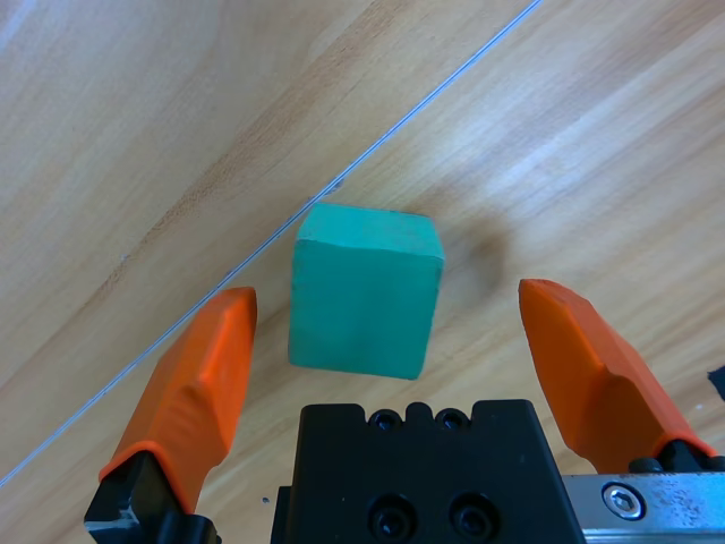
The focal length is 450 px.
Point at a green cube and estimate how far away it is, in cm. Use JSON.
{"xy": [368, 265], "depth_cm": 12.0}
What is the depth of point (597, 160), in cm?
14.7
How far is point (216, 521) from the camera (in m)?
0.220
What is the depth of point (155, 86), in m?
0.143
